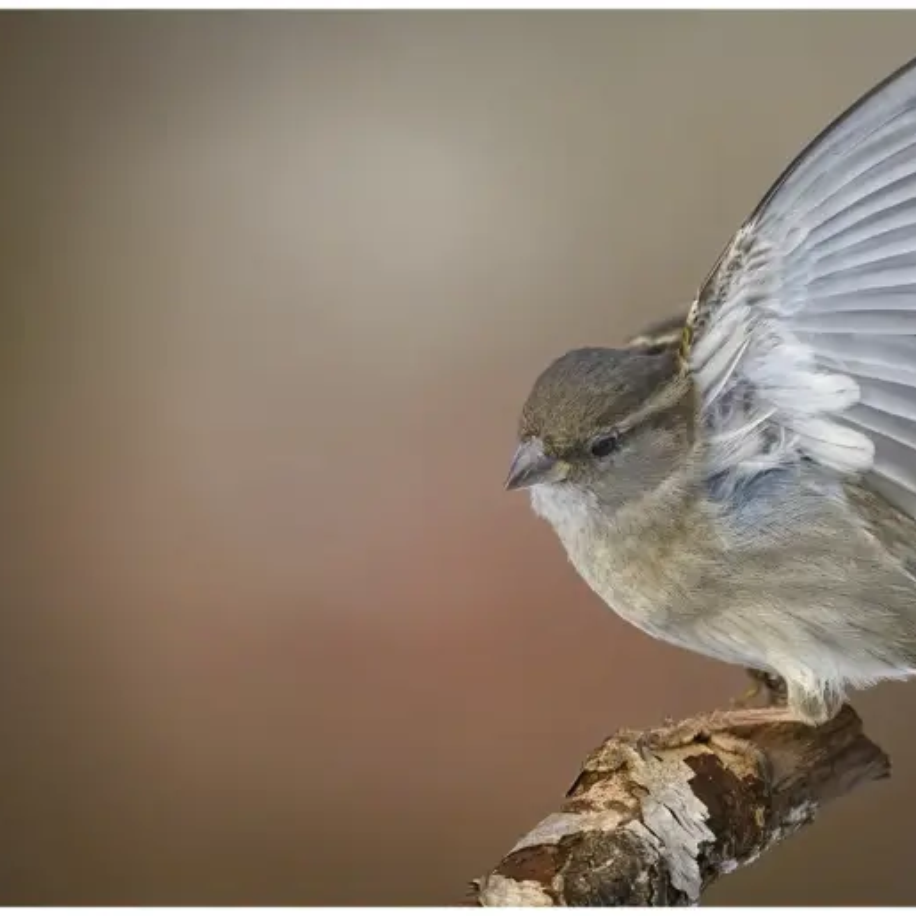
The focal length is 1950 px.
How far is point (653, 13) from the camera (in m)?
0.46
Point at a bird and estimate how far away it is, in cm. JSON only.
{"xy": [842, 409], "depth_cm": 35.5}
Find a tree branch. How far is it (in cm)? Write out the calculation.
Position in the image: (682, 810)
Opposite edges: (472, 891), (867, 739)
Span in the image = sqrt((867 - 472)^2 + (891 - 739)^2) = 423 px
True span ≈ 7.8 cm
Depth = focal length * true span / span in the image = 1950 * 7.8 / 423 = 36.0 cm
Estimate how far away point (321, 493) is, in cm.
48.2
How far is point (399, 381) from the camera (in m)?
0.48
